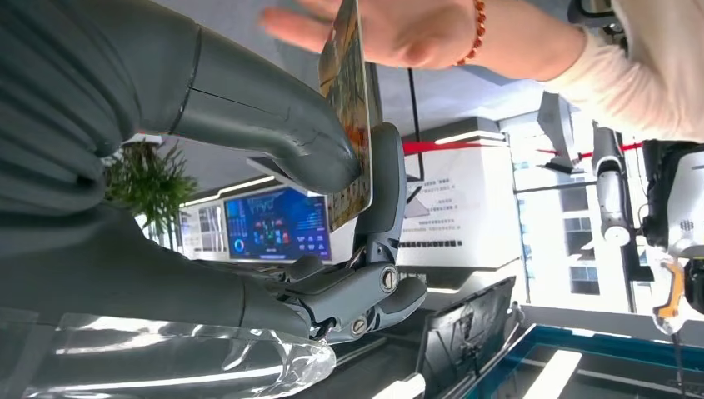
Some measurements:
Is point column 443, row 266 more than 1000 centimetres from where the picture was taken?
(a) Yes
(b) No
(b)
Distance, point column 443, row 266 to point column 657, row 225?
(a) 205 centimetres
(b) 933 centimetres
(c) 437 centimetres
(c)
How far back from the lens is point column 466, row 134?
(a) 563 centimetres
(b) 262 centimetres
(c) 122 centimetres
(a)
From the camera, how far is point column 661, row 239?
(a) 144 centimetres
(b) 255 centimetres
(a)
